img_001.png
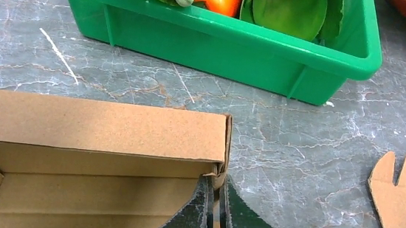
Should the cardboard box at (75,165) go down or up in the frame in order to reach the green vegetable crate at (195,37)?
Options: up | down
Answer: up
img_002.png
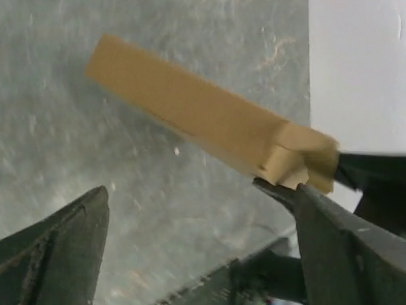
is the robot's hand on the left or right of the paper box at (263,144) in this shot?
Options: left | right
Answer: left
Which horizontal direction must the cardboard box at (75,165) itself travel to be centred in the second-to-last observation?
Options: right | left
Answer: right
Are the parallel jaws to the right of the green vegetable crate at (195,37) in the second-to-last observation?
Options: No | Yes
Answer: Yes
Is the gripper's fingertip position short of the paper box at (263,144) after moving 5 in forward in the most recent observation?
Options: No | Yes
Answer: No
